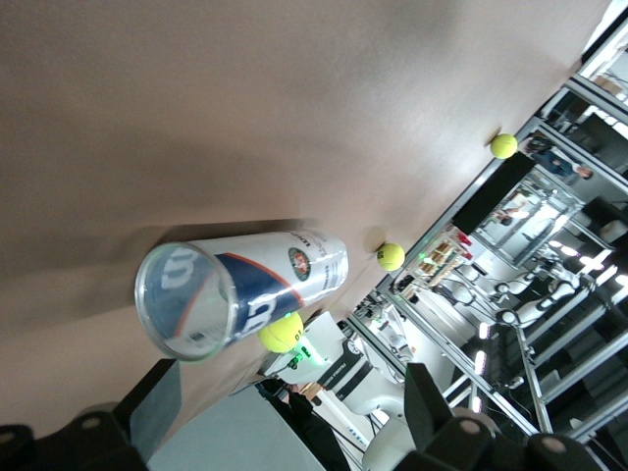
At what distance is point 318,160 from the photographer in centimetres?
32.4

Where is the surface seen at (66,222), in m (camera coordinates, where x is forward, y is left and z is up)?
(0.173, 0.115, 0.008)

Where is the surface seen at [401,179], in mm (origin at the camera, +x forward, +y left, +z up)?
(589, -131, 94)

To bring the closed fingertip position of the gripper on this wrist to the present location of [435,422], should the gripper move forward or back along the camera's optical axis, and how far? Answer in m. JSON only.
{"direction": "back", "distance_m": 0.050}

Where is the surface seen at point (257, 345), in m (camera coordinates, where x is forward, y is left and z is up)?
(0.680, 0.106, -0.190)

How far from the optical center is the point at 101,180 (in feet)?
0.562

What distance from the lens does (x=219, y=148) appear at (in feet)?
0.714

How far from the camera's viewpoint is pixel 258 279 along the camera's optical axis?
259mm

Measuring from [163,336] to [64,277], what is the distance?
7.7 cm

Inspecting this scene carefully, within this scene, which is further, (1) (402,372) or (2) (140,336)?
(1) (402,372)

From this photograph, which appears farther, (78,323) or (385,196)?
(385,196)

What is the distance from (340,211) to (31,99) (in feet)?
1.210

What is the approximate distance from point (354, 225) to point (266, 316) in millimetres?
322

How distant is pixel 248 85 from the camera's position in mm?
198

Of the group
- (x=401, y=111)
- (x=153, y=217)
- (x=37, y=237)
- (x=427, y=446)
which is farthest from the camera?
(x=401, y=111)

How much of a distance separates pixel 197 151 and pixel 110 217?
56 mm

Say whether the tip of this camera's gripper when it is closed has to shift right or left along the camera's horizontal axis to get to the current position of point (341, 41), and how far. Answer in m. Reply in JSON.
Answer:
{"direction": "right", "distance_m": 0.025}

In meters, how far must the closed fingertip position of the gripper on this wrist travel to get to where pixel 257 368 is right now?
0.745

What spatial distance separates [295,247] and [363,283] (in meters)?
0.884

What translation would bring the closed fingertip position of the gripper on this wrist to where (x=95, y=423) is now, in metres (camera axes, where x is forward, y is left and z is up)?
(-0.060, 0.051, 0.011)

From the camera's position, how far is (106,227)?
194 millimetres

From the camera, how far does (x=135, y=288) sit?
24.4 cm

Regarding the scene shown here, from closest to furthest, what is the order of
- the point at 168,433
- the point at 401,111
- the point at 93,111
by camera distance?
the point at 93,111
the point at 401,111
the point at 168,433

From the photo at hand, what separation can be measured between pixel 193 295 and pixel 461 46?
1.147 ft

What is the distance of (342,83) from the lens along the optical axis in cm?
26.5

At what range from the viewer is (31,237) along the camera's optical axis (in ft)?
0.542
